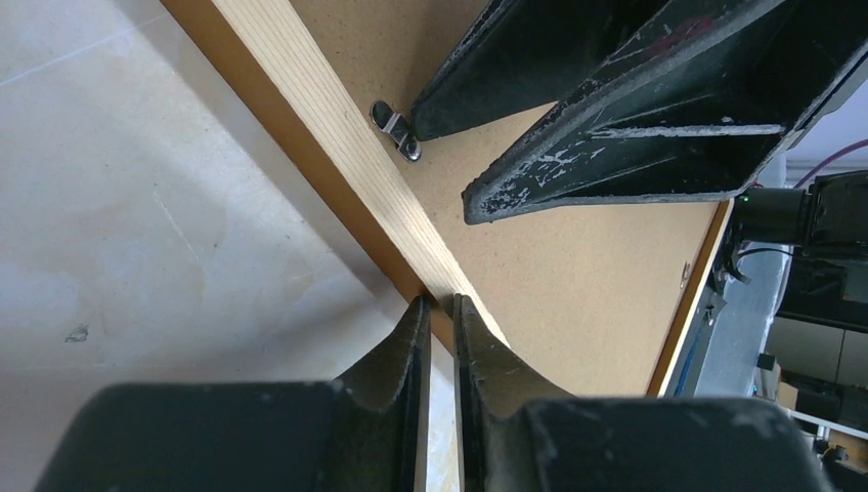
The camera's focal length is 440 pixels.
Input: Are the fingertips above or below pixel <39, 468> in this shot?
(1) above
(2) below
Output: 1
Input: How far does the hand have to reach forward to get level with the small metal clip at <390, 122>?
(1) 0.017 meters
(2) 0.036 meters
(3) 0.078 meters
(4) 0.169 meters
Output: 2
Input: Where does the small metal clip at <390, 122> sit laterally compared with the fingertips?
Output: 0.016 meters to the left
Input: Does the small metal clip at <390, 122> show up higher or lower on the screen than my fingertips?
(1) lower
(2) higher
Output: 2
